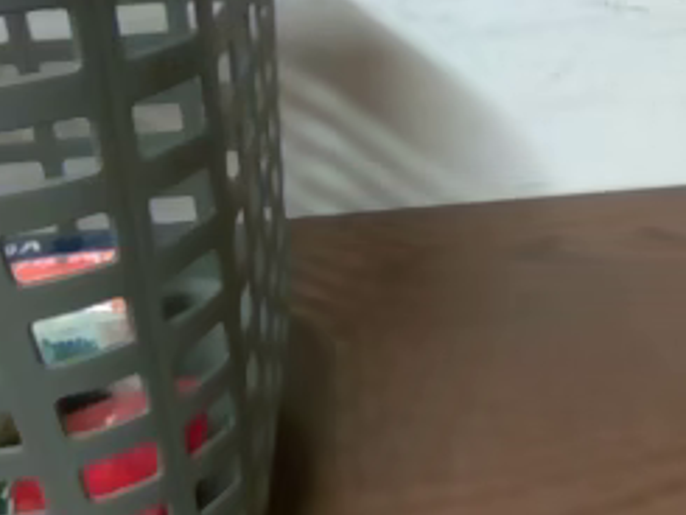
Find the distance between point x=427, y=267 and point x=628, y=152.
[a] 17.6 centimeters
[b] 67.1 centimeters
[c] 34.3 centimeters
[a] 17.6 centimeters
Find the distance between point x=516, y=174 and point x=441, y=345.
[a] 19.7 centimeters
[b] 36.2 centimeters
[c] 10.7 centimeters
[a] 19.7 centimeters
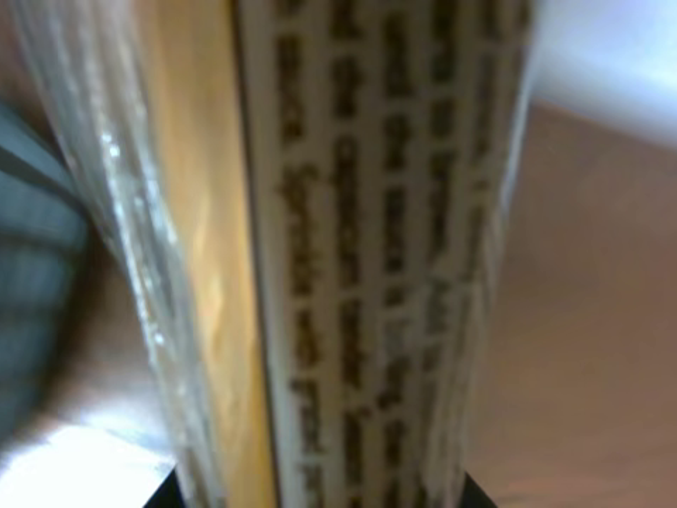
Find the distance between point x=583, y=72 and point x=66, y=397.
[a] 20.1 centimeters
[b] 44.0 centimeters
[b] 44.0 centimeters
Find the distance between point x=507, y=220 and point x=9, y=469.
[a] 40.2 centimeters
[b] 76.9 centimeters
[a] 40.2 centimeters
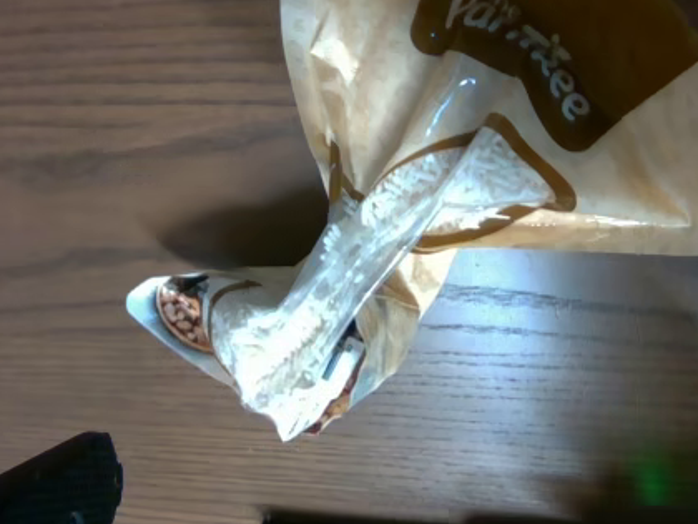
Find the distance between point x=539, y=235 and point x=557, y=278.
[a] 3.0 centimeters
[b] 10.4 centimeters
[c] 5.6 centimeters
[c] 5.6 centimeters
Find the distance between point x=511, y=521 and point x=690, y=375.
[a] 11.0 centimeters
[b] 5.3 centimeters
[a] 11.0 centimeters
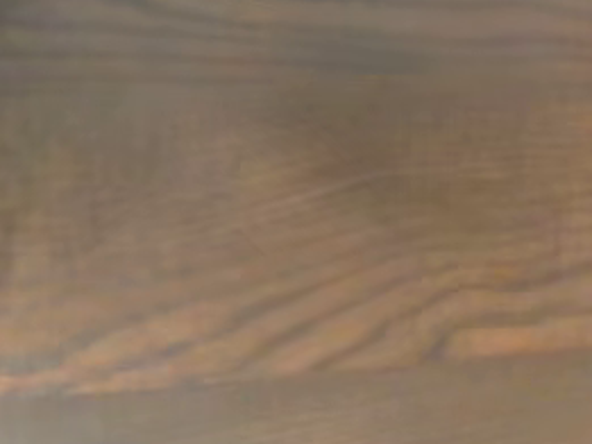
Find the distance between point x=540, y=404 and point x=41, y=318.
[a] 29.9 centimeters
[b] 43.5 centimeters
[c] 14.1 centimeters
[d] 20.6 centimeters
[a] 29.9 centimeters
Find the distance between point x=518, y=150 and point x=196, y=379.
[a] 56.3 centimeters
[b] 25.9 centimeters
[b] 25.9 centimeters
